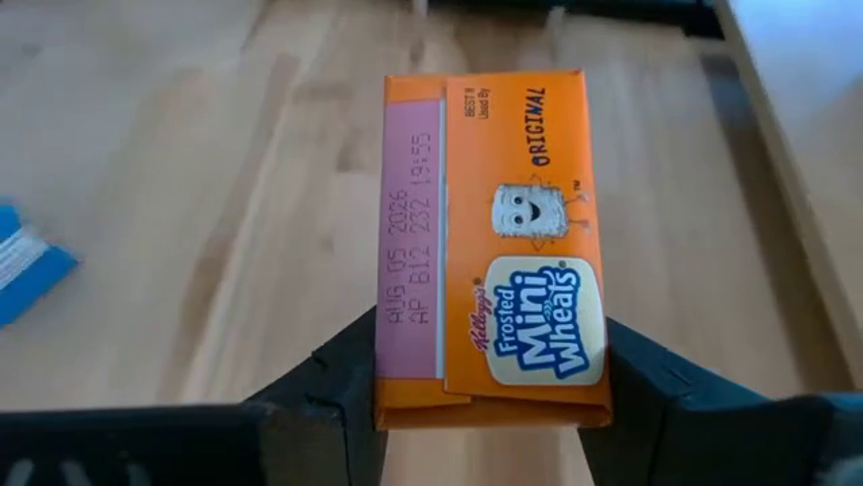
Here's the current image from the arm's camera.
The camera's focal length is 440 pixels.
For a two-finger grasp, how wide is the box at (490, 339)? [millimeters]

41 mm

